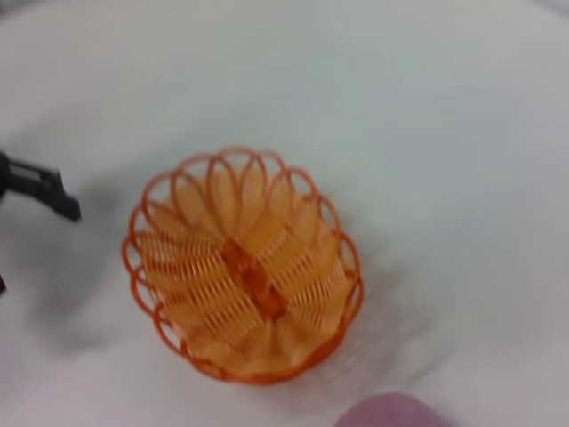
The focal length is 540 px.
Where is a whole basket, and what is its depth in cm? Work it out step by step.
Pixel: (244, 261)
Edges: (153, 318), (335, 212)
Size in the image = sqrt((335 - 153)^2 + (318 - 212)^2) = 211 px
Actual size: about 13.5 cm
Depth = focal length * actual size / size in the image = 540 * 13.5 / 211 = 34.5 cm
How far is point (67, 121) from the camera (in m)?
0.512
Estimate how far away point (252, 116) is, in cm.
45.5
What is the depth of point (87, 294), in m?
0.380
